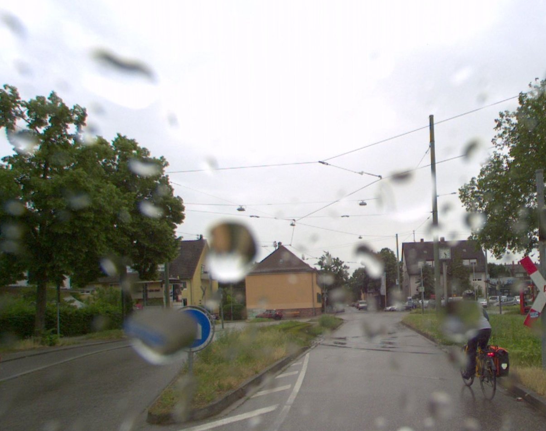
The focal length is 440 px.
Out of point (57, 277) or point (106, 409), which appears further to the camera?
point (57, 277)

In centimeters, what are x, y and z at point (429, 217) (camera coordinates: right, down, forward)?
(918, 3, 2462)

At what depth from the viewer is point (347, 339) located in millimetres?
17751

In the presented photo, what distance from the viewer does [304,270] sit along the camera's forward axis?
65.2m

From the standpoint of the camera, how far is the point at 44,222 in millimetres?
23360

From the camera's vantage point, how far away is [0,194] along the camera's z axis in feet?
69.0

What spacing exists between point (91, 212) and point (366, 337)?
13.6 m

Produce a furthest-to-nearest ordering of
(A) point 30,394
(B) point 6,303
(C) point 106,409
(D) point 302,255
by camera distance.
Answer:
(D) point 302,255 → (B) point 6,303 → (A) point 30,394 → (C) point 106,409

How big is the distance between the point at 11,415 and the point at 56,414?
95cm

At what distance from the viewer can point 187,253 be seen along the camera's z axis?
3008 inches

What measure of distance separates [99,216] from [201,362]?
13521mm

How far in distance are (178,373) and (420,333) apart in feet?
41.5

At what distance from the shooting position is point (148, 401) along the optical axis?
6.48 metres

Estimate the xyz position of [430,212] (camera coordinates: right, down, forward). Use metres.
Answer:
(8.65, -0.29, 23.14)

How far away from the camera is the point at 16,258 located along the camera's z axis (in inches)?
881

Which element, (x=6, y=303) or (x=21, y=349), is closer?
(x=21, y=349)

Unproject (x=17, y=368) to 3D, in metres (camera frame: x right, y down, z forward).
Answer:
(-7.37, 4.64, 14.66)

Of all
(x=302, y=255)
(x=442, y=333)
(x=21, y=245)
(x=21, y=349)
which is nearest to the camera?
(x=442, y=333)

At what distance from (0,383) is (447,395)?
11.1 m

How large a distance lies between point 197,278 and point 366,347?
61751 millimetres

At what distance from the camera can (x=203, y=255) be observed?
254 ft

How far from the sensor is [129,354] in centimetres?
667

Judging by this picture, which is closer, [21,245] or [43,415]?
[43,415]
